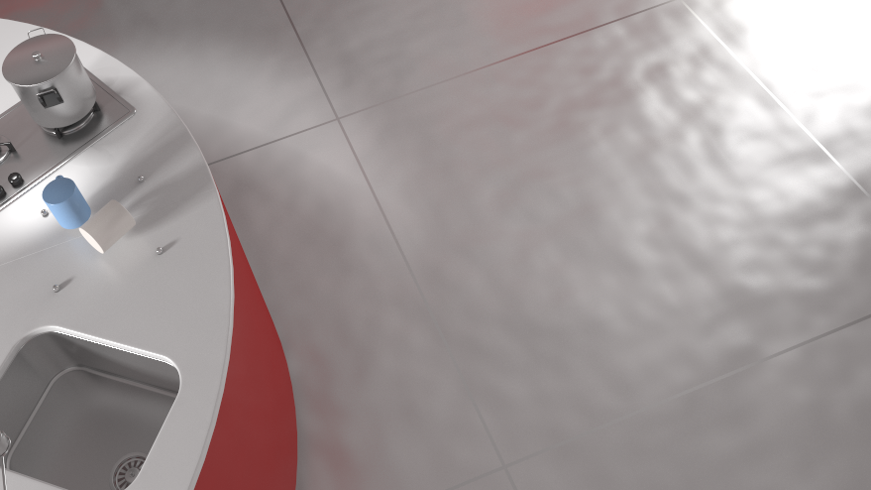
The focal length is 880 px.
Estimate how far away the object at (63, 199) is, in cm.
208.6
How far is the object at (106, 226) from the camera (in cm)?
203.8
